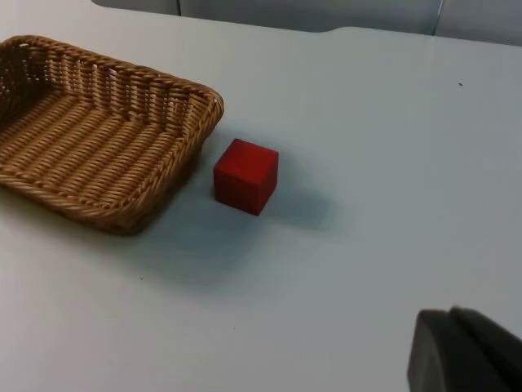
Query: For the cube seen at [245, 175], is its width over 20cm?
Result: No
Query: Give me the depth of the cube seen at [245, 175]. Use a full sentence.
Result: The range from the camera to the cube seen at [245, 175] is 47.6cm.
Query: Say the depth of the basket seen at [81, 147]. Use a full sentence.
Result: Measured from the camera, the basket seen at [81, 147] is 55.9cm away.
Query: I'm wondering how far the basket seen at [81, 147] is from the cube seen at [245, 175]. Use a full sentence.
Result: A string stretched from the cube seen at [245, 175] to the basket seen at [81, 147] would measure 20.6cm.
